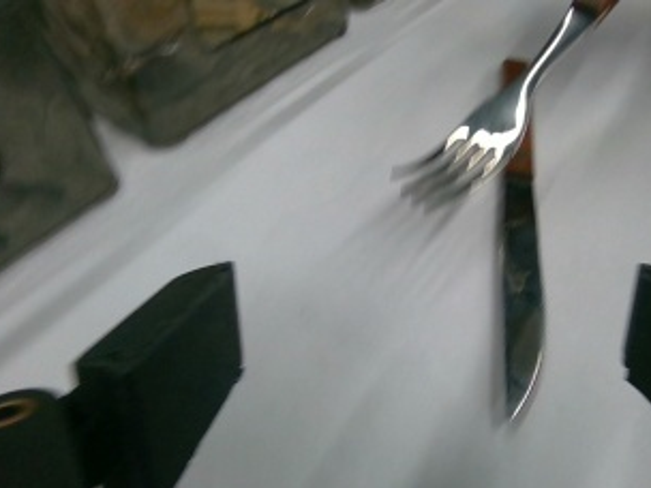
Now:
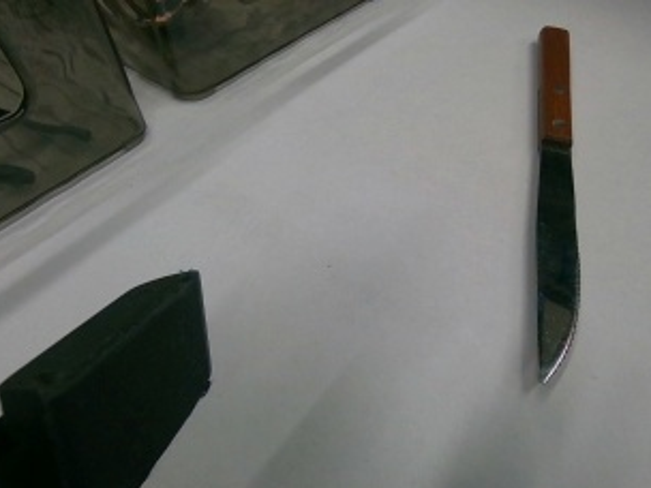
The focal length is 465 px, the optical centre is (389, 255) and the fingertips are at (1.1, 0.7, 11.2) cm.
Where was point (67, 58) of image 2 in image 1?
[37, 118]
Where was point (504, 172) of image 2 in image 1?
[469, 207]
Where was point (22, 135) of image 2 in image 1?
out of view
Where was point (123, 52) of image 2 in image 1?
[94, 102]
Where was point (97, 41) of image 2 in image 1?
[66, 99]
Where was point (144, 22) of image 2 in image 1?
[112, 73]
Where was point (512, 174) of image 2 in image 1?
[477, 208]
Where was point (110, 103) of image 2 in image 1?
[82, 159]
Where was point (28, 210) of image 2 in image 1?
[3, 269]
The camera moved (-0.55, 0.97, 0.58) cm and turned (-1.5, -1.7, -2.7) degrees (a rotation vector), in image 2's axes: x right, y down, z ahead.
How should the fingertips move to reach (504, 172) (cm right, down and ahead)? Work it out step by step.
Same point in image 1: (469, 207)
Lens distortion: small
With the camera's turn undone = (469, 207) rotated by (1.5, 1.7, 2.7) degrees = (486, 199)
Shift in y = 199 − 172 = 27 px
Pixels from centre = 199 − 255 = -56 px
Depth = (focal length × move down − pixels from centre × move ahead) ÷ shift = (465 × 0.97 − (-56) × 0.58) ÷ 27 = (451.05 − (-32.48)) ÷ 27 = 483.53 ÷ 27 = 17.9 cm
Right of the camera = (x − centre x) × depth ÷ focal length = (504 − 389) × 17.9 ÷ 465 = 4.4 cm
Down from the camera = (y − centre y) × depth ÷ focal length = (172 − 255) × 17.9 ÷ 465 = -3.2 cm
From the fingertips = (right, down, depth) − fingertips = (4.4, -3.2, 17.9) − (1.1, 0.7, 11.2) = (3.3, -3.9, 6.7) cm
Between the fingers? no
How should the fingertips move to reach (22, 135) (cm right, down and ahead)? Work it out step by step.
Same point in image 1: out of view, so can't triangulate
Depth ≈ 14.5 cm
Right of the camera ≈ -11.6 cm
Down from the camera ≈ -3.8 cm
From the fingertips = (right, down, depth) − fingertips = (-11.6, -3.8, 14.5) − (1.1, 0.7, 11.2) = (-12.7, -4.5, 3.3) cm
Between the fingers? no
